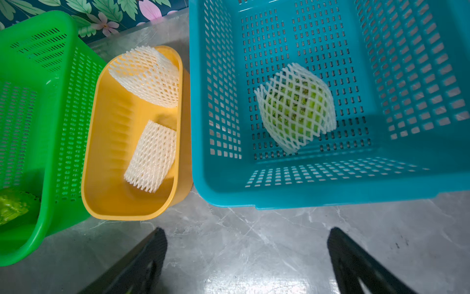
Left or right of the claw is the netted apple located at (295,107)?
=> right
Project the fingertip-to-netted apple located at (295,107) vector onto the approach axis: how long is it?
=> 11.8 centimeters
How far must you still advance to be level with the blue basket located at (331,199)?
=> 4.2 centimeters
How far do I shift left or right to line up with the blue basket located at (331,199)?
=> right 7.3 centimeters
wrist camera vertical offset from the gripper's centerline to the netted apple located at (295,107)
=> up 3.9 centimeters
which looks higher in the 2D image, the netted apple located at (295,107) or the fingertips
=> the netted apple located at (295,107)
